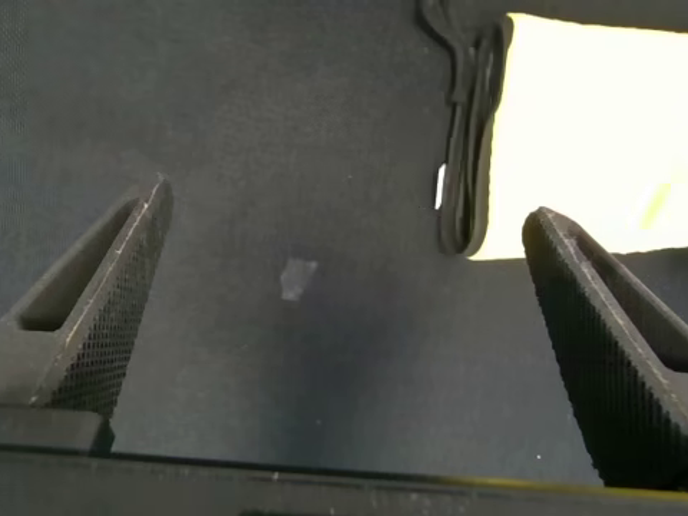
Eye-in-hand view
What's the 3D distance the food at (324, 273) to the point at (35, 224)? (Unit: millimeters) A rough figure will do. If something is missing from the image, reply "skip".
skip

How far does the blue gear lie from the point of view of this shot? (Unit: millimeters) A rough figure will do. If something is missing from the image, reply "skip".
skip

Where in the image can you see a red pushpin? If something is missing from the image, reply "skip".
skip

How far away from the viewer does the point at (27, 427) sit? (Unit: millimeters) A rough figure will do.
58 mm

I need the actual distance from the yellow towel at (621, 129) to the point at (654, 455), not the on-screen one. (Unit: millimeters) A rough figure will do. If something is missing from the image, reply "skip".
297 mm

